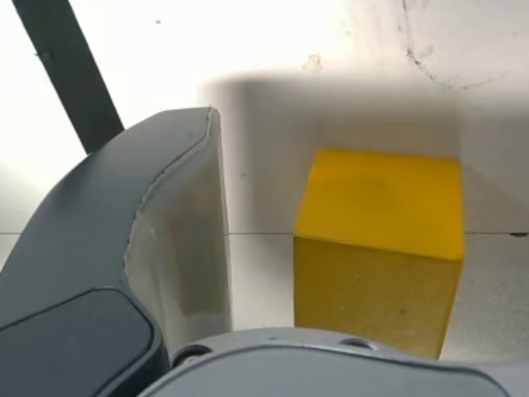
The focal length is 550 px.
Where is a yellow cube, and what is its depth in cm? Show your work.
Position in the image: (378, 254)
Edge pixels: (295, 233), (462, 261)
Span in the image = sqrt((462 - 295)^2 + (261 - 233)^2) = 169 px
Physical span ≈ 3.9 cm
Distance from the camera = focal length * physical span / span in the image = 550 * 3.9 / 169 = 12.7 cm
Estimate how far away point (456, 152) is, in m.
0.152
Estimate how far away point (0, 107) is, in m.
0.196
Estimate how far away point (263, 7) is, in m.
0.145
